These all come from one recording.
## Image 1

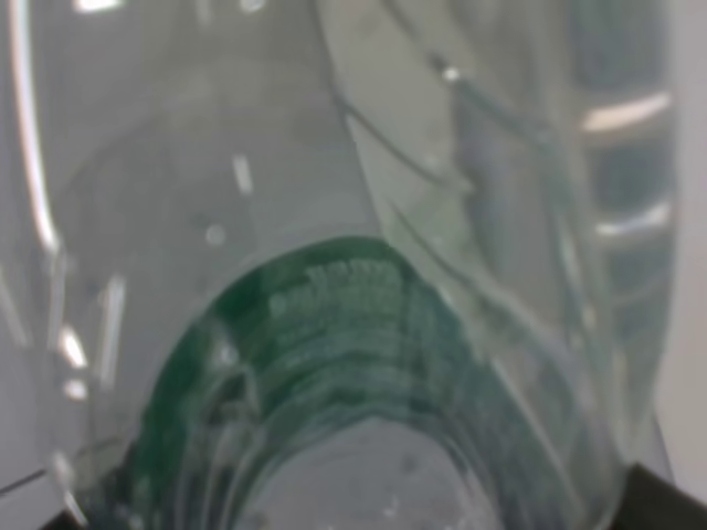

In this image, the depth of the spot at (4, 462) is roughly twenty-nine centimetres.
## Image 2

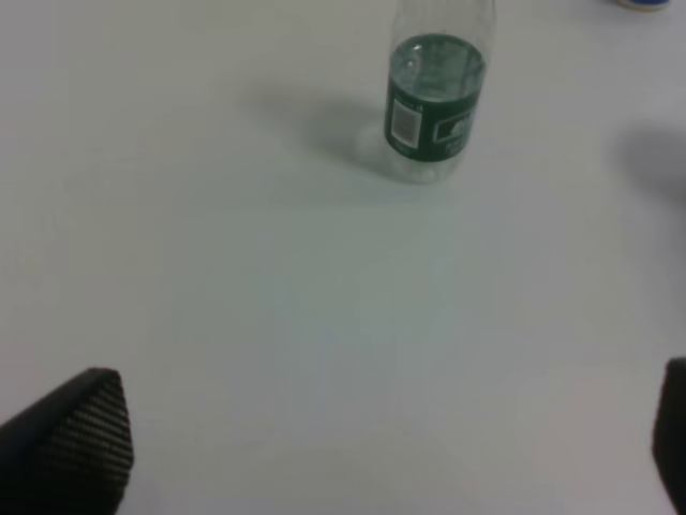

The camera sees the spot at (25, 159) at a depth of forty-one centimetres.
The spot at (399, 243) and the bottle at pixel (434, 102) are eight centimetres apart.
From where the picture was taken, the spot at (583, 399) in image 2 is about thirty-two centimetres away.
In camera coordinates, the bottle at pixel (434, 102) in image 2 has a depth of thirty-four centimetres.
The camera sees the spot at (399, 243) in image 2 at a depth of thirty-eight centimetres.
